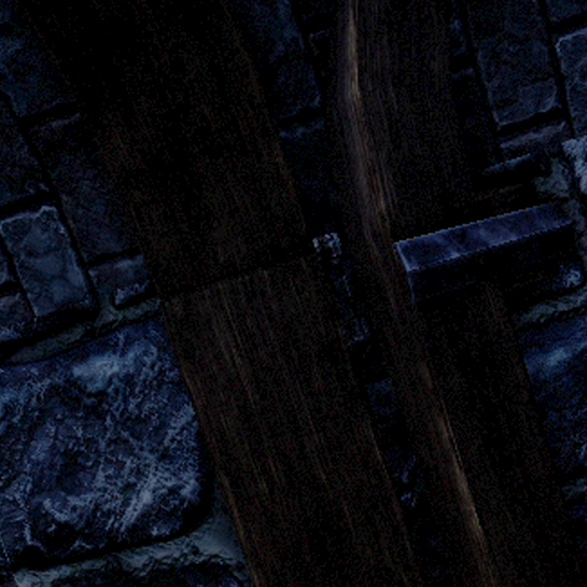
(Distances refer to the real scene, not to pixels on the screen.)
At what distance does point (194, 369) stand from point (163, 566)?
521 millimetres

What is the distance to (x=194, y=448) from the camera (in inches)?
57.8

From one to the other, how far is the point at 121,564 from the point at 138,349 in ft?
1.83

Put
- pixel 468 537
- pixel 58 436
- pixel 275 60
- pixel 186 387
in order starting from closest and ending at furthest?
pixel 468 537, pixel 275 60, pixel 186 387, pixel 58 436

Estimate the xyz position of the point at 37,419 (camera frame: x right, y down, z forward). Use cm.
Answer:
(-63, 33, 156)

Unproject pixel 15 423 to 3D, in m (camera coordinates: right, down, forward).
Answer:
(-0.68, 0.34, 1.58)

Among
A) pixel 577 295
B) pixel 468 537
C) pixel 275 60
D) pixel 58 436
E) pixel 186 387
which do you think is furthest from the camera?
pixel 58 436

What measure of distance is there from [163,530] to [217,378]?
0.42m

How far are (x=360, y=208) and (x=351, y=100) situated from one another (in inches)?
8.3

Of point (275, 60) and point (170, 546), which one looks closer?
point (275, 60)

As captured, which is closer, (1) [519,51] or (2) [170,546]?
(1) [519,51]

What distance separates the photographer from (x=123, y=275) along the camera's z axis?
4.91 ft

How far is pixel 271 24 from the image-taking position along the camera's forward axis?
132 centimetres

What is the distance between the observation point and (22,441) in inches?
62.0

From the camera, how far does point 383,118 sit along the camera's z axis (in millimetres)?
1168

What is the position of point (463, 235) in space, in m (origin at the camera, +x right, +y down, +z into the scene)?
(0.36, -0.12, 1.17)

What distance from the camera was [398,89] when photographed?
3.89 feet

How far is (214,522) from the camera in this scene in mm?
1460

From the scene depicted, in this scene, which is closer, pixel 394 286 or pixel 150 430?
pixel 394 286

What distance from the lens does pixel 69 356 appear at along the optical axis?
5.05ft

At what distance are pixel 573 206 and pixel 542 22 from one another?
0.40m

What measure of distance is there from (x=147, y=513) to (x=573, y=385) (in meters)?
1.10

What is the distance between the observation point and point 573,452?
1.24 meters
